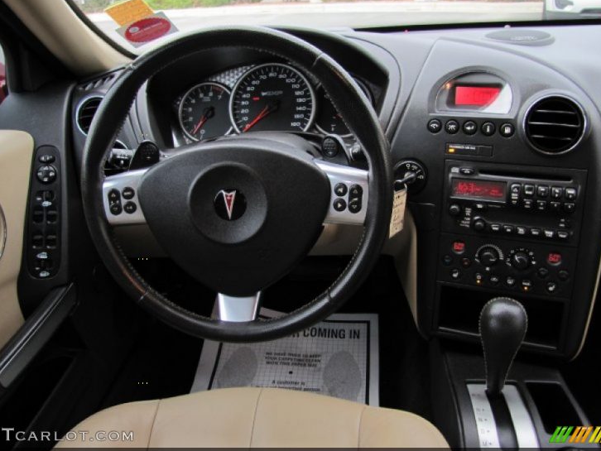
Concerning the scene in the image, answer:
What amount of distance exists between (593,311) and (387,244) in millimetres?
891

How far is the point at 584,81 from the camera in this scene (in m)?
1.22

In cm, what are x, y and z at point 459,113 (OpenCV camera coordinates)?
(36, -25, 124)

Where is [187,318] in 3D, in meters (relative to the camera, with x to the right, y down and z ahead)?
(-0.21, 0.17, 1.04)

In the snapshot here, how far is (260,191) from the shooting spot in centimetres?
98

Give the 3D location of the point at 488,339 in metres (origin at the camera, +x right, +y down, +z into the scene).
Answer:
(0.39, 0.24, 1.13)

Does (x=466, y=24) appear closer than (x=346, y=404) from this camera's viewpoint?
No

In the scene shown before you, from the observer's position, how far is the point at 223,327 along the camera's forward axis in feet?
3.38

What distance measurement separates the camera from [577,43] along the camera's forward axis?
1.38 meters

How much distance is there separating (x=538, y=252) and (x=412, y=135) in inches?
15.5

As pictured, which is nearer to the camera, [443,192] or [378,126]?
[378,126]

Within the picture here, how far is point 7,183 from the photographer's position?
1.30 m

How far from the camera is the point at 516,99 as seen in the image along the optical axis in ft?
3.96

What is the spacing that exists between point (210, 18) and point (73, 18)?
386mm

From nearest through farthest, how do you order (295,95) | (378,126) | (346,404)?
(378,126)
(346,404)
(295,95)

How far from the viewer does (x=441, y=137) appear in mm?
1253

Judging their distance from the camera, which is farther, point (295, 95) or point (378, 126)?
point (295, 95)

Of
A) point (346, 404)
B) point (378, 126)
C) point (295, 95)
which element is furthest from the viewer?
point (295, 95)

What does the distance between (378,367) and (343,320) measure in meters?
0.21

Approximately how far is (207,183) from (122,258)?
22cm

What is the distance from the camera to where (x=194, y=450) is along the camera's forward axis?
104 cm

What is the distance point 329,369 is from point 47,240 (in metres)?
0.91

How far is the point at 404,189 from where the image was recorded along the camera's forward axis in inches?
46.9
